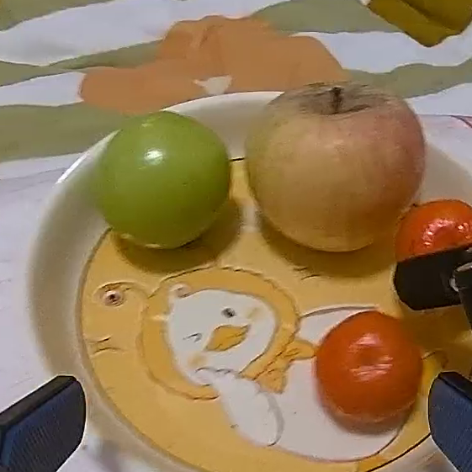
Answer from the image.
The width of the green apple located at column 163, row 177 is 2 inches.
The physical width of the reddish apple located at column 334, row 174 comes out to 3 inches.
The range from the camera to the yellow duck plate located at column 66, row 228 is 10 inches.
The reddish apple located at column 334, row 174 lies at roughly 9 inches from the camera.
Going straight from the reddish apple located at column 334, row 174 to the yellow duck plate located at column 66, row 228 covers 4 inches.
